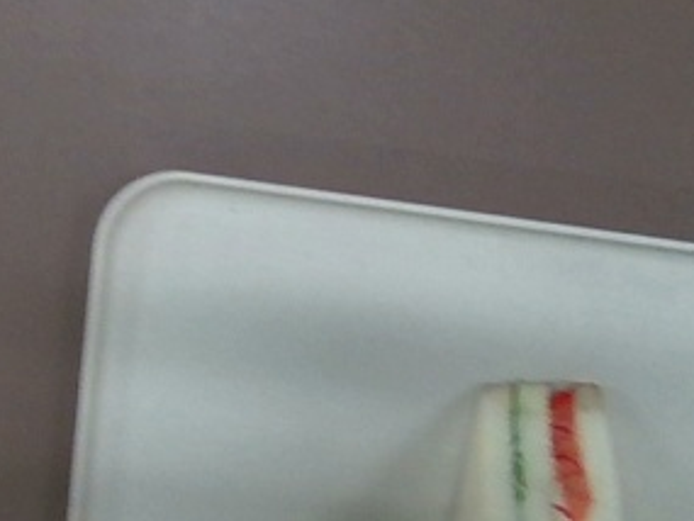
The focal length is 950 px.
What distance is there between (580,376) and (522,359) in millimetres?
25

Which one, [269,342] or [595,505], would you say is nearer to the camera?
[595,505]

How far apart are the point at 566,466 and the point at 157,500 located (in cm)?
17.1

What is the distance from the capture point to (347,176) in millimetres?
387

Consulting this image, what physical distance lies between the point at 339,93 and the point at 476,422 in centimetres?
14.5

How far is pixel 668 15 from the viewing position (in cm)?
38.5

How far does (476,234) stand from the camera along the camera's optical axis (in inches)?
15.44

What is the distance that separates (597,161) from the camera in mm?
391

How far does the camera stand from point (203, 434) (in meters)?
0.398

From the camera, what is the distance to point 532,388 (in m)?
0.398

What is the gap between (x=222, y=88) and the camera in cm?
38.1

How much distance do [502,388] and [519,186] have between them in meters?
0.082

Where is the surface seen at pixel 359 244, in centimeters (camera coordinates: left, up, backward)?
(-0.4, 0.6, -39.0)

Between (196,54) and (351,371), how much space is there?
142 millimetres

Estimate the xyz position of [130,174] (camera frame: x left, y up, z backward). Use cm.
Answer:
(8.8, 3.5, -38.3)

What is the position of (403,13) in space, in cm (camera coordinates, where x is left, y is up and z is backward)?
(-2.0, 9.3, -38.0)

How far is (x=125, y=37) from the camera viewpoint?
0.376 meters

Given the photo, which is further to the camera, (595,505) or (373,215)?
(373,215)

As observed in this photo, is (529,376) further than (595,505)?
Yes

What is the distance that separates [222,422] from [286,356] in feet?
0.130

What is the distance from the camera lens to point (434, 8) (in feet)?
1.249
